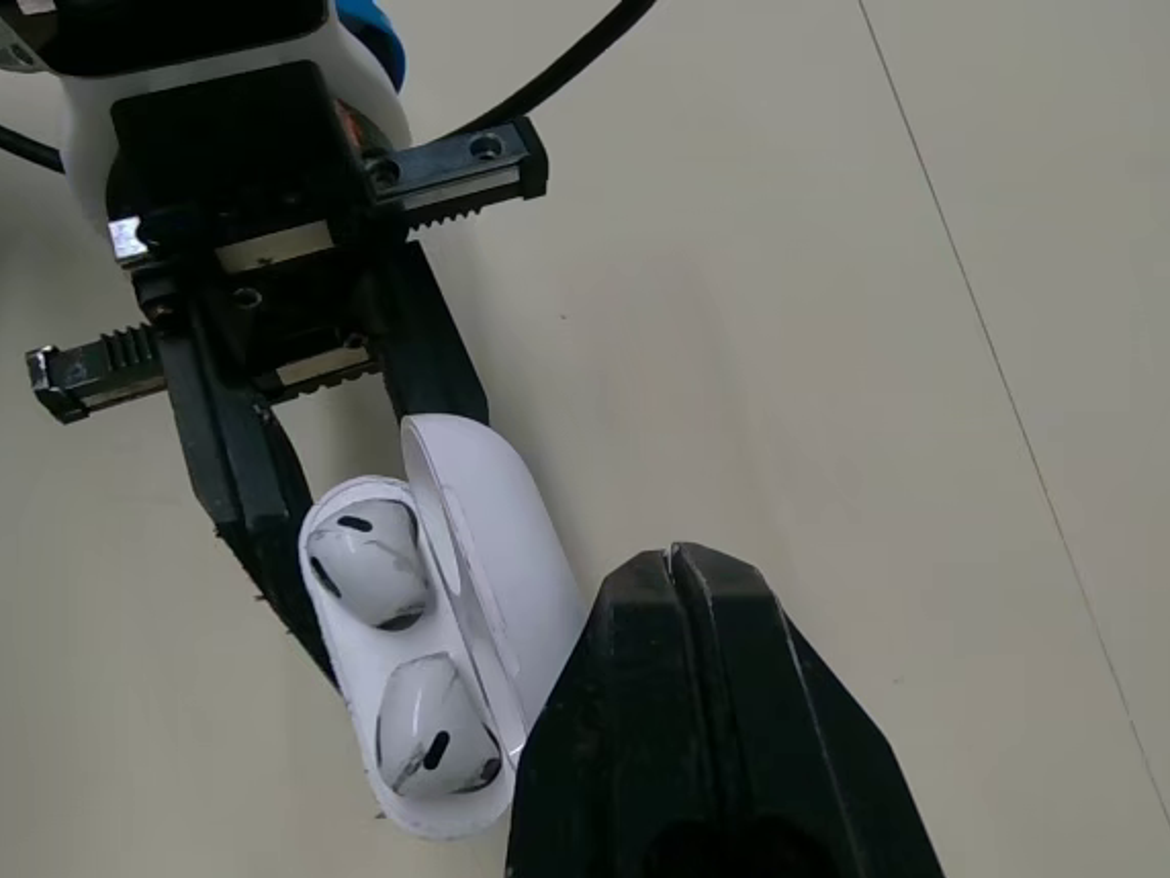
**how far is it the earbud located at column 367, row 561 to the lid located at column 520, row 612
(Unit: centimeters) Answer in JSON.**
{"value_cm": 2.5}

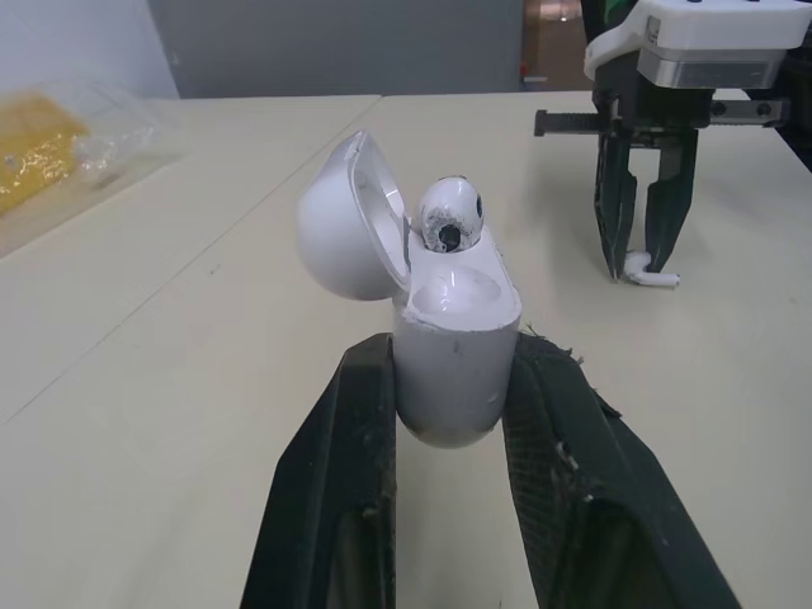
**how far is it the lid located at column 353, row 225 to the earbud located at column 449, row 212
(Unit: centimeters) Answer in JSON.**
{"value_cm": 2.0}

